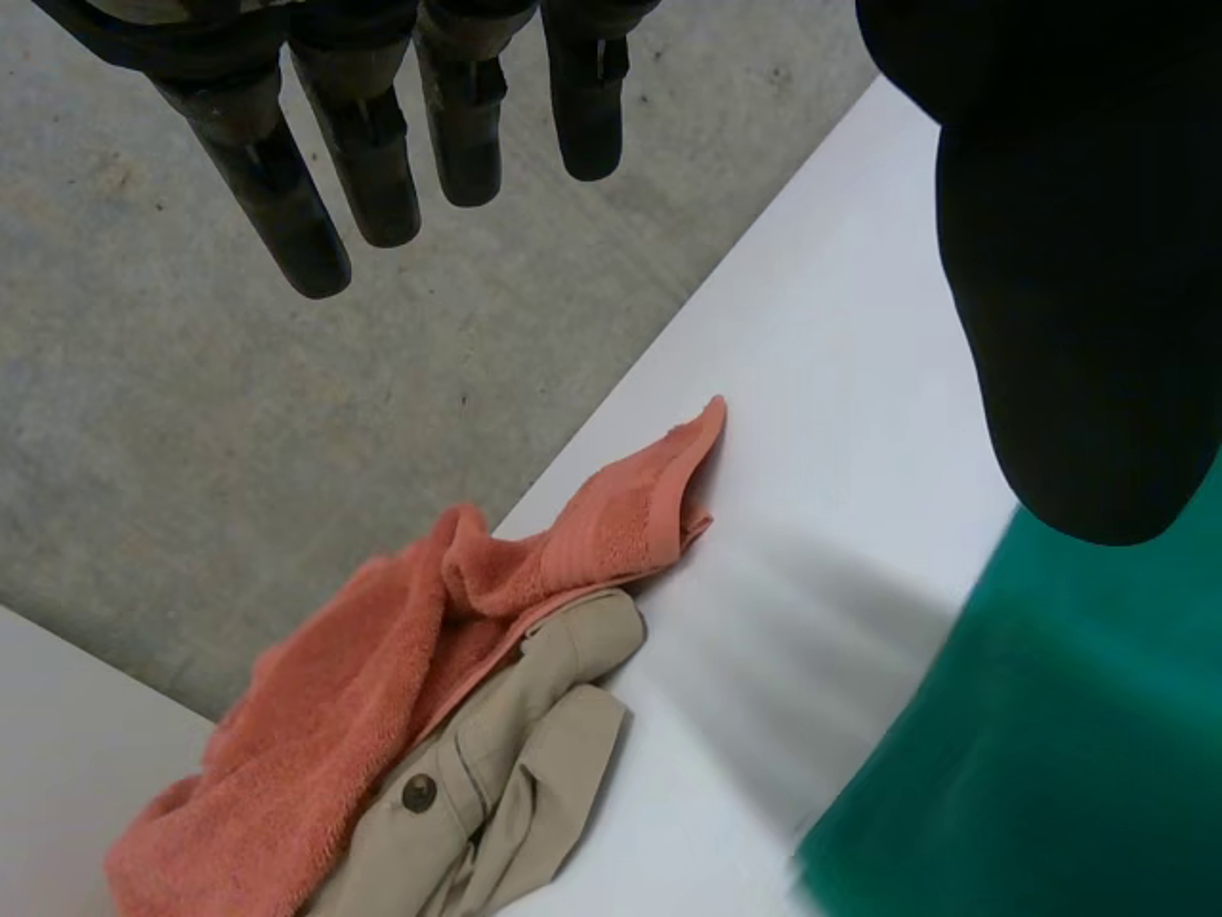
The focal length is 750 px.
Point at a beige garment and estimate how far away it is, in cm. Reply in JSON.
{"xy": [506, 765], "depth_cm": 32.5}
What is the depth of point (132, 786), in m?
0.569
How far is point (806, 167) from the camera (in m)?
0.703
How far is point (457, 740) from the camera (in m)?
0.325
